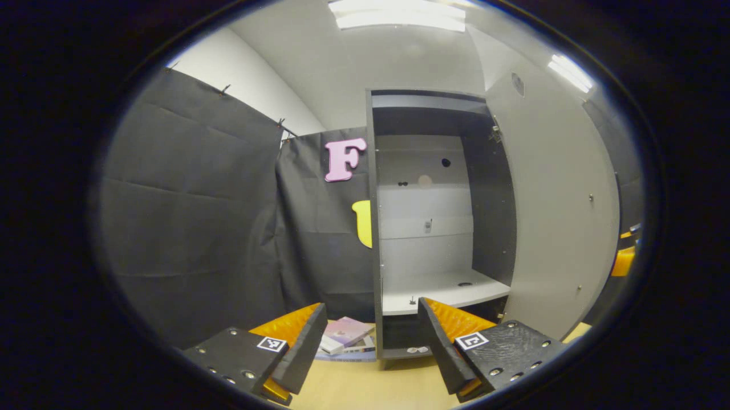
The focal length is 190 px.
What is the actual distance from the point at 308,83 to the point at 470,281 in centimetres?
266.1

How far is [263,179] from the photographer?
1.00 m

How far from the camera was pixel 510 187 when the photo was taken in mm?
396

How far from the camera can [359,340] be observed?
53.1cm

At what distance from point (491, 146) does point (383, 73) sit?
75.98 inches

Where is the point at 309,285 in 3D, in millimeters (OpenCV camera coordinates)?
(-326, 526, 951)

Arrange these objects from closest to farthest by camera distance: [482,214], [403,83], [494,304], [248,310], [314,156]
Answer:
[494,304] → [482,214] → [248,310] → [314,156] → [403,83]

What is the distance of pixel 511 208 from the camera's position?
397 mm

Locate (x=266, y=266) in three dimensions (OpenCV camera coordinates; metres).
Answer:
(-0.562, 0.385, 0.887)

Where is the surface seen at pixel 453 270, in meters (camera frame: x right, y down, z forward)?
(0.365, 0.294, 0.643)

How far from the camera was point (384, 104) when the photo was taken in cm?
44.3

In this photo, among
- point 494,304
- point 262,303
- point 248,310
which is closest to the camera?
point 494,304

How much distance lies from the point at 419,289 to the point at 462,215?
1.240 ft

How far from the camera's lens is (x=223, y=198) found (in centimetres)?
70.8

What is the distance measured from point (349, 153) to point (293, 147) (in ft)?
1.46

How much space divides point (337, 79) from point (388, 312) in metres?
2.50

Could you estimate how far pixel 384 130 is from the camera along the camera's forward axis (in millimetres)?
666

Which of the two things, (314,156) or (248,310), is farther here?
(314,156)

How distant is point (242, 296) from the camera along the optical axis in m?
0.68

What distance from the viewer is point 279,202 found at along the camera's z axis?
107.3 cm

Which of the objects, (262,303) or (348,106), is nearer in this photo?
(262,303)

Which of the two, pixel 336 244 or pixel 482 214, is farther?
pixel 336 244

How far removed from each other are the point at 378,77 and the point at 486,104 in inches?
74.90
